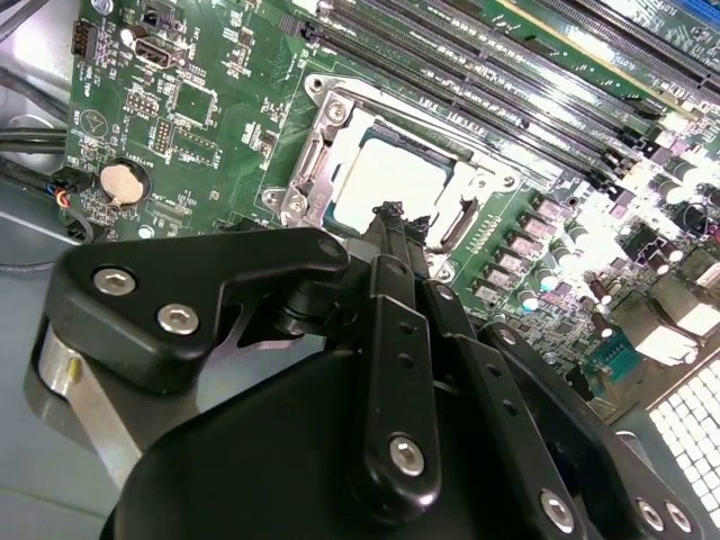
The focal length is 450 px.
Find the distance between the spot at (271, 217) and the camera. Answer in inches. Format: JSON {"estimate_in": 8.6}
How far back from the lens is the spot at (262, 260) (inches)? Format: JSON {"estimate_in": 3.8}
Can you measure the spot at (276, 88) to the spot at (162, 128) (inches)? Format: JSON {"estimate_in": 2.2}
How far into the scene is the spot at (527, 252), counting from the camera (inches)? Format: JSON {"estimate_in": 8.3}
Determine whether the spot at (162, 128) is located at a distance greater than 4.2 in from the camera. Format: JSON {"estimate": true}
